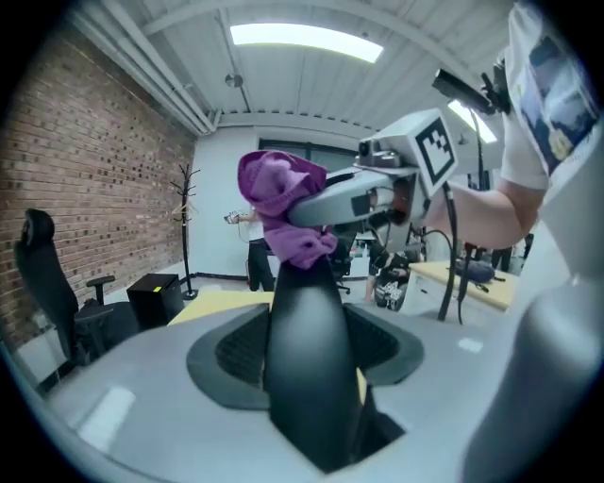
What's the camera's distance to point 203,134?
Around 179.9 cm
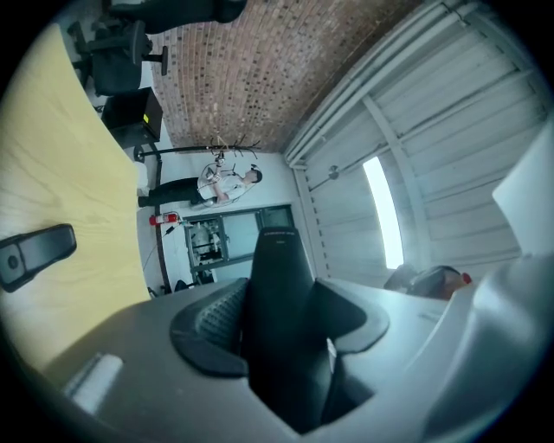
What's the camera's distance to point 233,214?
Around 246.2 cm
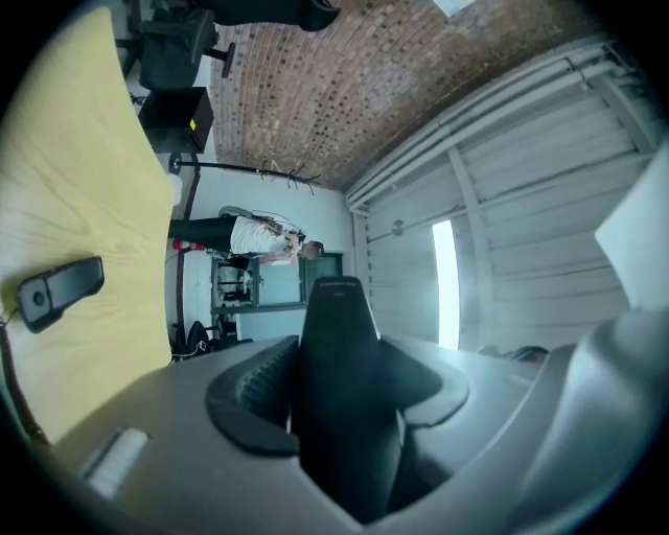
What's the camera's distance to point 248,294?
Around 221.9 cm
